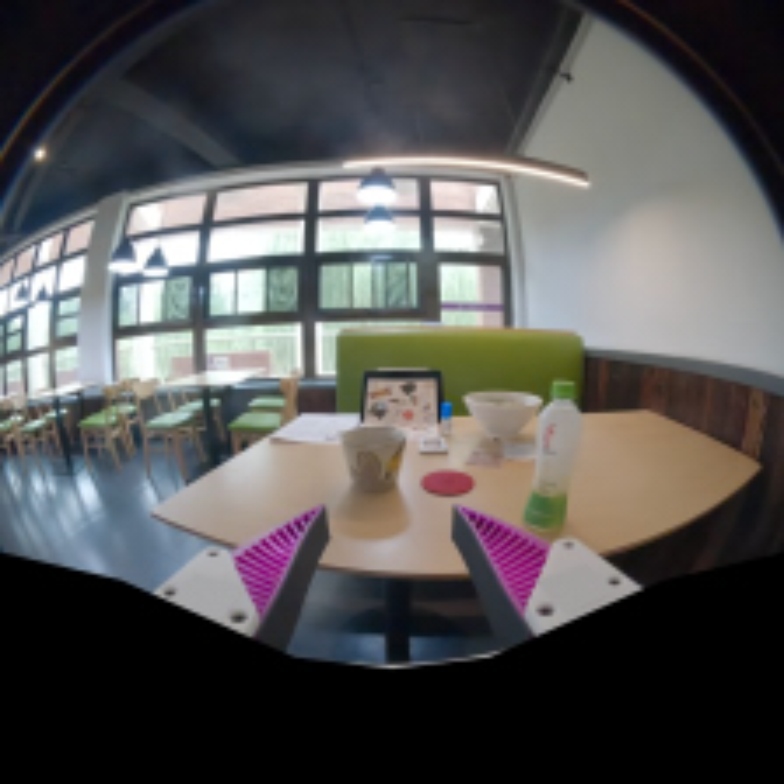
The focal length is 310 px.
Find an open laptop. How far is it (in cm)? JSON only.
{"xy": [404, 400], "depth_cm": 91.4}
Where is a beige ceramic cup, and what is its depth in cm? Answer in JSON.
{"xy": [376, 453], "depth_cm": 44.9}
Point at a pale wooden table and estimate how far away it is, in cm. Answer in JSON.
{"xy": [631, 474], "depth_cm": 42.7}
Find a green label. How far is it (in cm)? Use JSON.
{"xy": [544, 509], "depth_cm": 32.6}
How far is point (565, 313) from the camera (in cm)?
206.1
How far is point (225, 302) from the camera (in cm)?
304.1
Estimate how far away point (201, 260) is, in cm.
286.2
